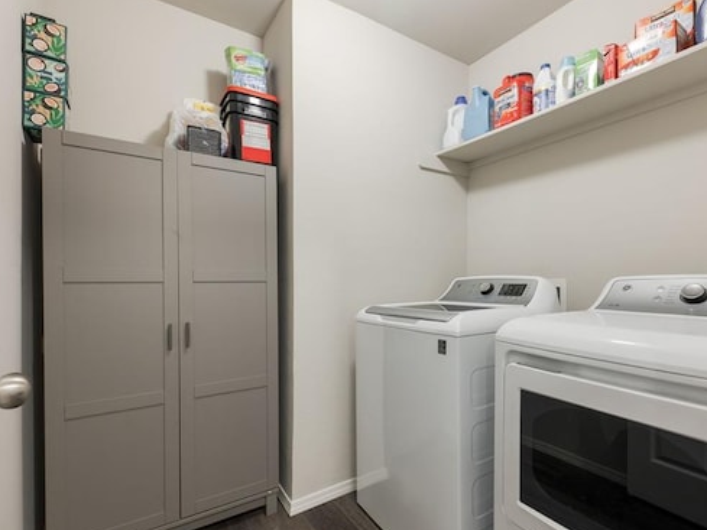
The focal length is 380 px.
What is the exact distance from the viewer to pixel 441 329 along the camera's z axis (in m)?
1.29

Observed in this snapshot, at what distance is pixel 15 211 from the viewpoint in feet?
4.52

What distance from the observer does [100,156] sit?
61.4 inches

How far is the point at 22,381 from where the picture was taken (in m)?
0.56

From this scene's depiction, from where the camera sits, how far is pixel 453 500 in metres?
1.24

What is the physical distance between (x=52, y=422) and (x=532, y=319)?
168cm

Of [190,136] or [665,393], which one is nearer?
[665,393]

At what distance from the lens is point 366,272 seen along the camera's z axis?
6.68 ft

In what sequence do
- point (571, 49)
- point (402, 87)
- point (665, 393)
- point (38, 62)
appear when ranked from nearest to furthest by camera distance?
1. point (665, 393)
2. point (38, 62)
3. point (571, 49)
4. point (402, 87)

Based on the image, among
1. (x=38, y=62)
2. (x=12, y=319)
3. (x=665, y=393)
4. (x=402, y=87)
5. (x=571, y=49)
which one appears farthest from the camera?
(x=402, y=87)

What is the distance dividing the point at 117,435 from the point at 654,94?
8.20 ft

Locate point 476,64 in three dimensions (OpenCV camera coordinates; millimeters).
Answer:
(797, -1279, 2421)

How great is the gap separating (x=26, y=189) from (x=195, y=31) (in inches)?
47.5

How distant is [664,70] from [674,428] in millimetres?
1253

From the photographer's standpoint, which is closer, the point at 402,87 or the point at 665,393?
the point at 665,393

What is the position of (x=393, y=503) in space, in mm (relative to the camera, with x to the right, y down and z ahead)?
(173, 983, 1525)

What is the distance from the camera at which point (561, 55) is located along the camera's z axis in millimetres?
1886

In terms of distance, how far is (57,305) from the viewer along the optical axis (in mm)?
1466

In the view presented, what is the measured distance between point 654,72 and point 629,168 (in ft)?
1.34

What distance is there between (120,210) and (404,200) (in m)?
1.33

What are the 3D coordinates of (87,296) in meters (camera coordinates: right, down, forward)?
(-0.96, 0.12, 1.51)

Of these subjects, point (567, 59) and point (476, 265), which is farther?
point (476, 265)

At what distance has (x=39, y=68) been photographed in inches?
61.1
